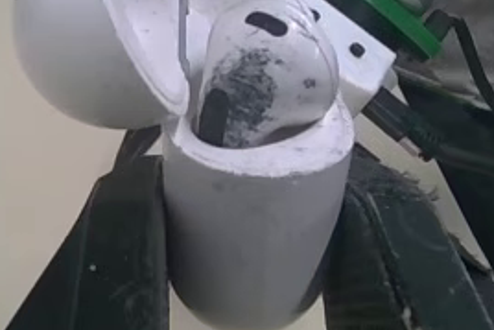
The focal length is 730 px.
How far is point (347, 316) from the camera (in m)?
0.08
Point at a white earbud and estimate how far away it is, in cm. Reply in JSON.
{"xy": [270, 70], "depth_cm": 7.3}
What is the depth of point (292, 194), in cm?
7.1
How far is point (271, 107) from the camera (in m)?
0.07
